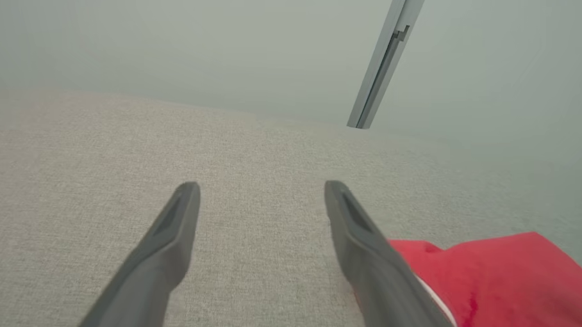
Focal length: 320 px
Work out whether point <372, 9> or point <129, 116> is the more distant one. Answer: point <372, 9>
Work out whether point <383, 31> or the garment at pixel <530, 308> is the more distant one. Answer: point <383, 31>
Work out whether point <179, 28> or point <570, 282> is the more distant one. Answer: point <179, 28>
